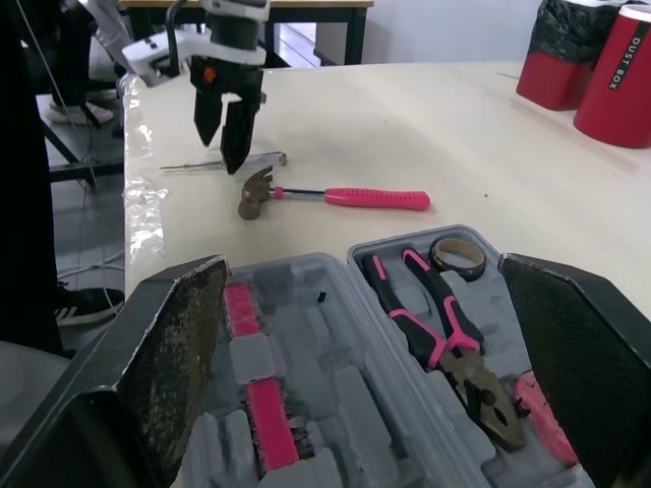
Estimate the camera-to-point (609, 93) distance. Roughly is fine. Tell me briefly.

The camera is 525 mm from point (609, 93).

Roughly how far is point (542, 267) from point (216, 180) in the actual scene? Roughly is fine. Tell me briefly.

I'd say 366 mm.

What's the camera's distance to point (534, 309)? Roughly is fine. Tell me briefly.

85 mm from the camera.

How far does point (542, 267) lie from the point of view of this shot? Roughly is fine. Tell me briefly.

82 mm, roughly.

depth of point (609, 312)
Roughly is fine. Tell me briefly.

It's 65 mm away.

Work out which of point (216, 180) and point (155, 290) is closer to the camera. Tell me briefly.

That's point (155, 290).

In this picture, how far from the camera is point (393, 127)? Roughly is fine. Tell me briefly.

That's 542 mm.

